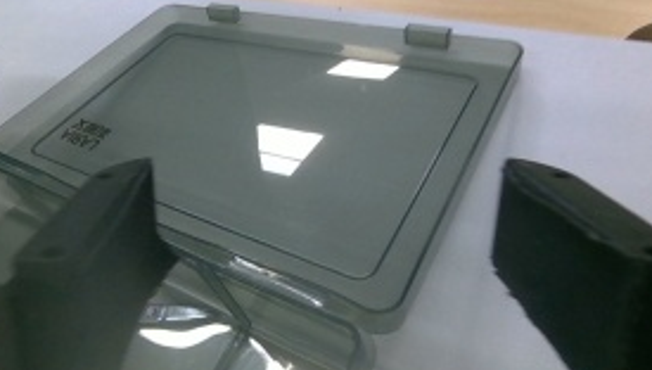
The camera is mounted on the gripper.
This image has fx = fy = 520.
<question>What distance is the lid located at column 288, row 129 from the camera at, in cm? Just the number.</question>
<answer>22.4</answer>
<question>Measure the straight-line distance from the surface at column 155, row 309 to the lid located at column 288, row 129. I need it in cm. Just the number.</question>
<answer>9.2</answer>
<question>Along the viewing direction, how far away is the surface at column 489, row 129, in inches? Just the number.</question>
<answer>7.9</answer>
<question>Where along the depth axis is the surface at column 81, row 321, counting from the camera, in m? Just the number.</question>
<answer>0.065</answer>
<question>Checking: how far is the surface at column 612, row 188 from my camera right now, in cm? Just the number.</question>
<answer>17.7</answer>
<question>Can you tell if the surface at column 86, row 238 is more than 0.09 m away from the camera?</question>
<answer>No</answer>
